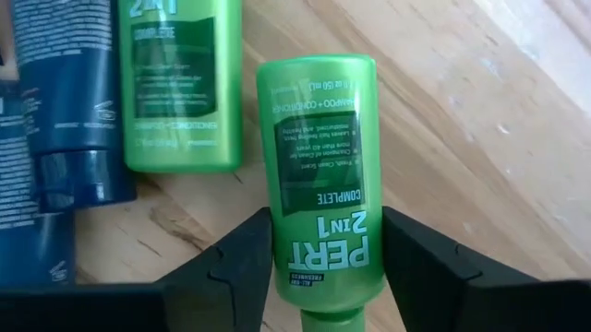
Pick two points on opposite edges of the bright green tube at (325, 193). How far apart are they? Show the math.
True size: about 3.3 cm
Endpoints: (269, 196), (380, 191)
Size in pixels = sqrt((380 - 269)^2 + (196 - 191)^2) = 111 px
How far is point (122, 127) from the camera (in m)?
0.099
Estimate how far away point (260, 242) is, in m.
0.081
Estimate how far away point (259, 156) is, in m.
0.113
